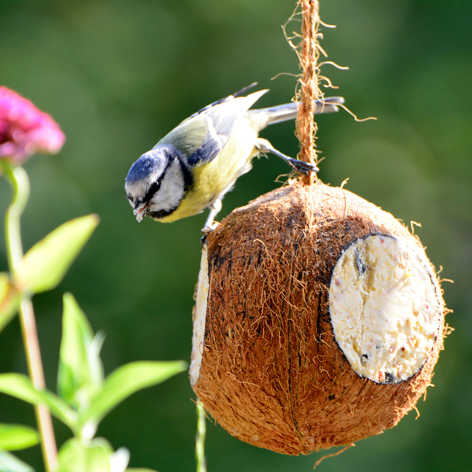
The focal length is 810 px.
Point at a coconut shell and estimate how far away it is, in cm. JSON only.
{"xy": [292, 325], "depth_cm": 33.4}
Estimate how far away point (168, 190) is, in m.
0.423
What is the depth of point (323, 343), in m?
0.330
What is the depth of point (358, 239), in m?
0.342
